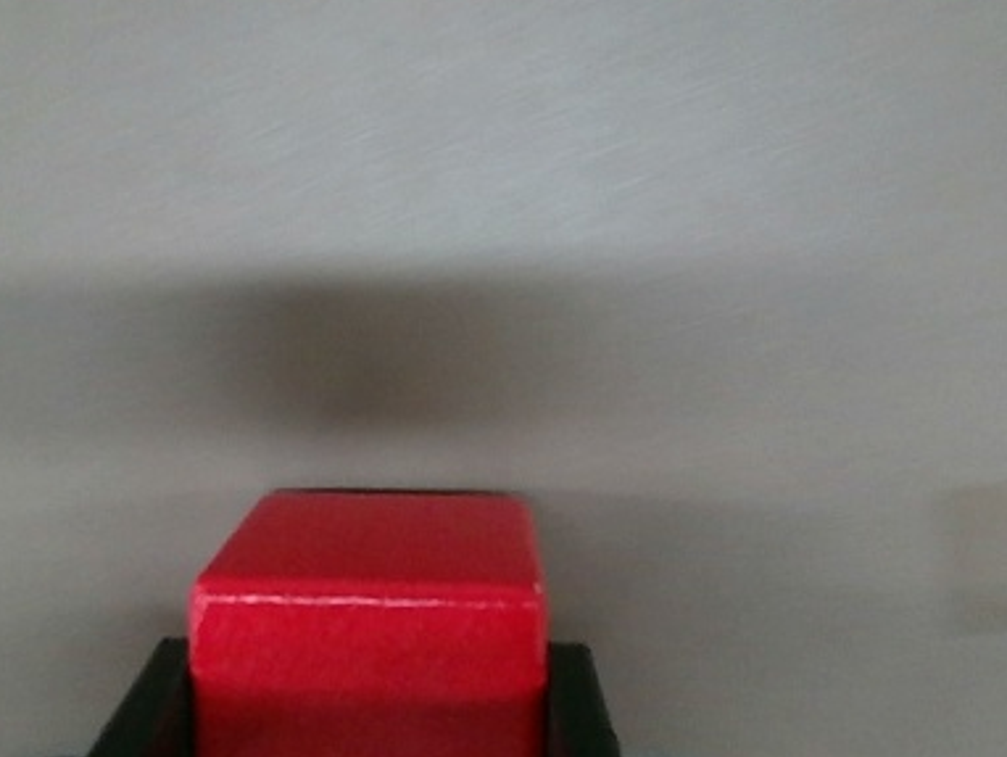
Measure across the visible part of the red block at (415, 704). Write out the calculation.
Physical size ≈ 4.8 cm
Edge pixels: (197, 701), (542, 706)
Apparent size = √((542 − 197)² + (706 − 701)²) = 345 px
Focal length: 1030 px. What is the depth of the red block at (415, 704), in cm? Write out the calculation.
Distance = focal length × physical size / apparent size = 1030 × 4.8 / 345 = 14.3 cm
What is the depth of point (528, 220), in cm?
18.2
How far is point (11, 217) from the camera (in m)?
0.182
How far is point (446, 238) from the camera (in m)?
0.182
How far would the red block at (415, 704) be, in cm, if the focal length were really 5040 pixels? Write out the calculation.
Distance = focal length × physical size / apparent size = 5040 × 4.8 / 345 = 70.1 cm
